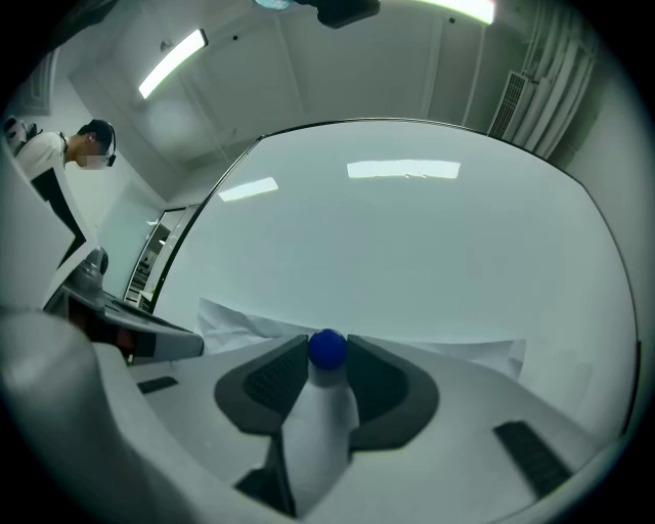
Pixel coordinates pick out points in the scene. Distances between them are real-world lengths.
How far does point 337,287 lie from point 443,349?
0.314 feet

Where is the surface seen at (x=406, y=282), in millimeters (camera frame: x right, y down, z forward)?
(62, 18, 114)

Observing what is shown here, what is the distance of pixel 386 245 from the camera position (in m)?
0.132

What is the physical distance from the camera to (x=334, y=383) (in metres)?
0.091

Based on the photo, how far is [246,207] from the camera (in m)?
0.199

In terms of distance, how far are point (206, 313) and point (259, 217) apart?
128mm

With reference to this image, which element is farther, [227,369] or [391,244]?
[391,244]

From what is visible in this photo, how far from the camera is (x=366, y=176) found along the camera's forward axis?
17.6 cm

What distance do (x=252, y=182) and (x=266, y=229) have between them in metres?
0.123

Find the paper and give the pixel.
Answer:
[461,355]

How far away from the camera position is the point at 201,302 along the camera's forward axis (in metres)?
0.142

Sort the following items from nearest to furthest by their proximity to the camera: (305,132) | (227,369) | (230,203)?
1. (227,369)
2. (230,203)
3. (305,132)

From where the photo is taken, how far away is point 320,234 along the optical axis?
0.494ft

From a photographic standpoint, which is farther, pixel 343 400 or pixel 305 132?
pixel 305 132

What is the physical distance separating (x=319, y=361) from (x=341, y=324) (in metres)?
0.032

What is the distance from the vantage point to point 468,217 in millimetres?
125

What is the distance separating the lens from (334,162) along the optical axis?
203 millimetres

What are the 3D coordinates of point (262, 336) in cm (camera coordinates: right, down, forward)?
(-5.7, 6.6, 11.9)
